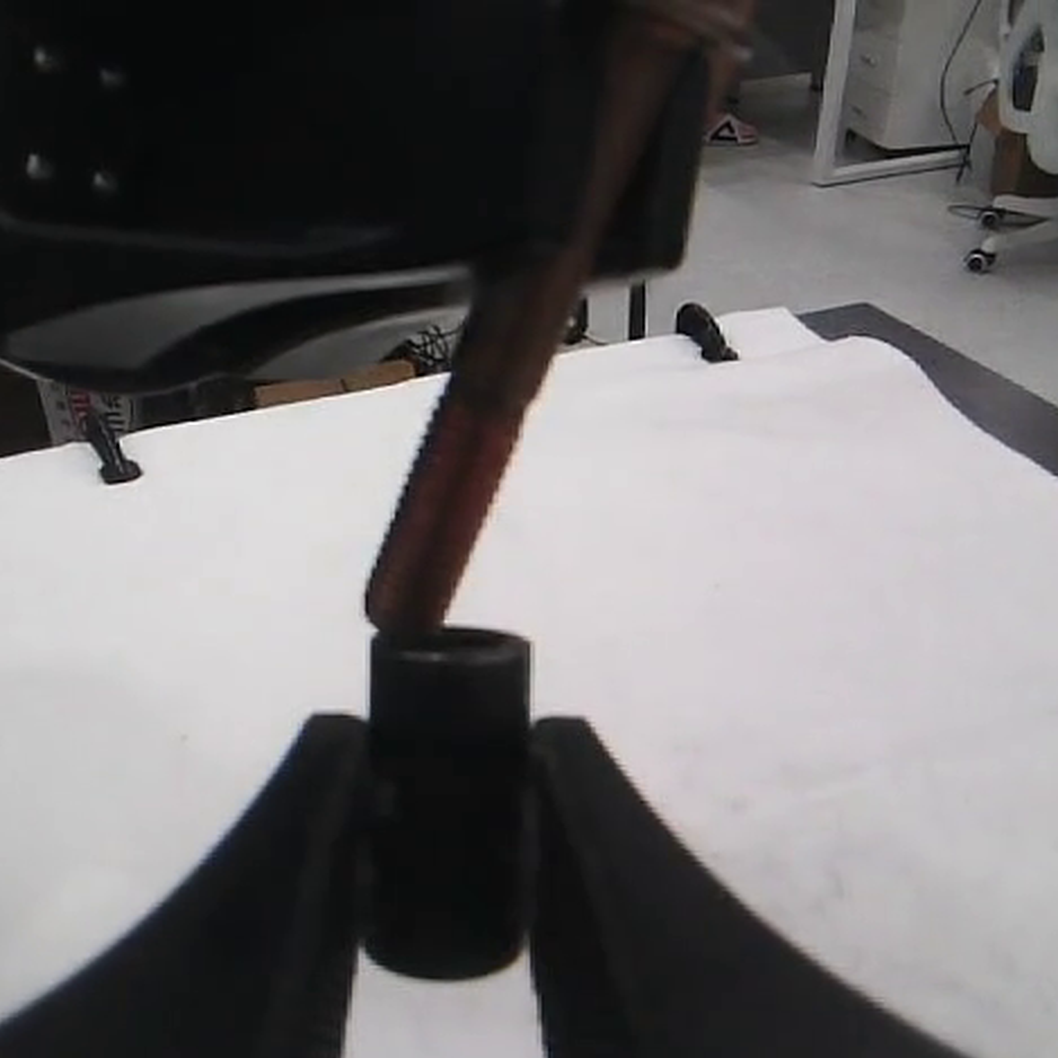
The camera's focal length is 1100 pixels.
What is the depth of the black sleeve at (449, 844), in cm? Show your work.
Actual size ~ 3.3 cm
Opposite edges: (448, 980), (451, 628)
Size in pixels = sqrt((451 - 448)**2 + (980 - 628)**2) = 352 px
Distance = focal length * actual size / size in pixels = 1100 * 3.3 / 352 = 10.3 cm
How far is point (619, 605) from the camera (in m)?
0.532
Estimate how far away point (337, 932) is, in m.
0.092
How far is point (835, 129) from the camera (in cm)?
338.0
